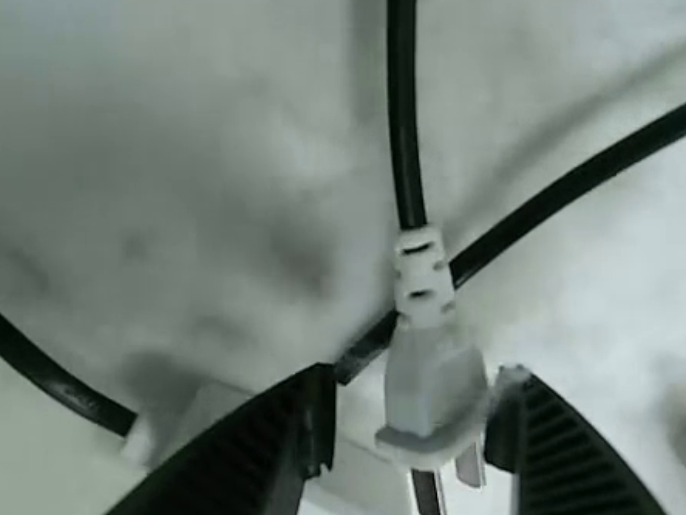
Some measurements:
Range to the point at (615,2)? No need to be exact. 11cm
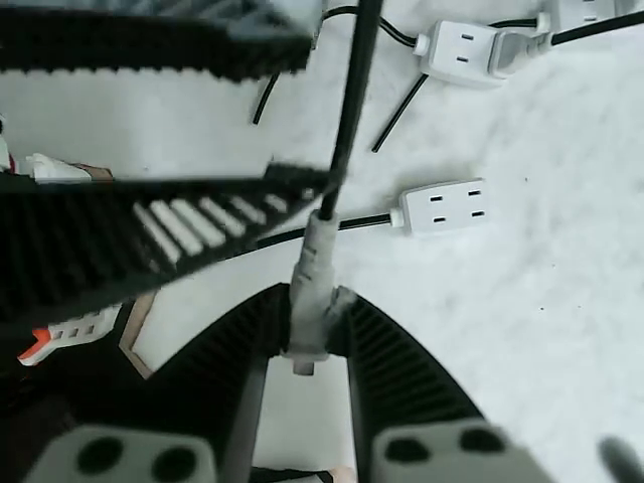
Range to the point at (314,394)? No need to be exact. 27cm
